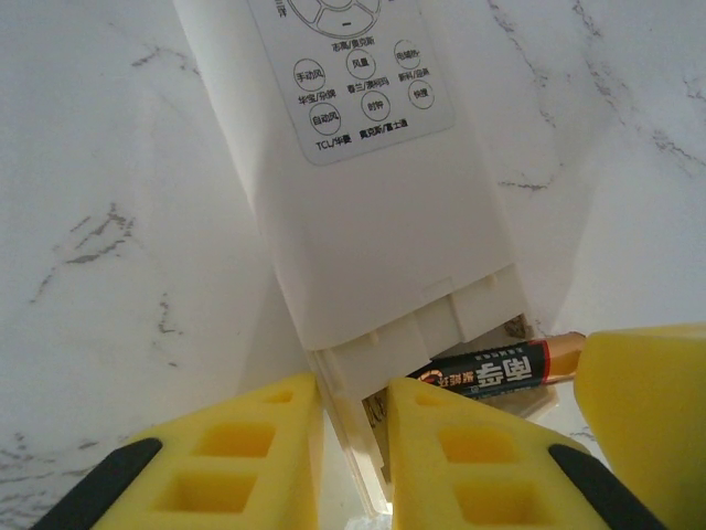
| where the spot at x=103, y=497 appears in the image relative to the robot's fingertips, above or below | Below. |
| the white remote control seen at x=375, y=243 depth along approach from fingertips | 0.006 m. |
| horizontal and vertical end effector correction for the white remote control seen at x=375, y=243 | Right 0.004 m and up 0.035 m. |
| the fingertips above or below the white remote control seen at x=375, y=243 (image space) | Below. |
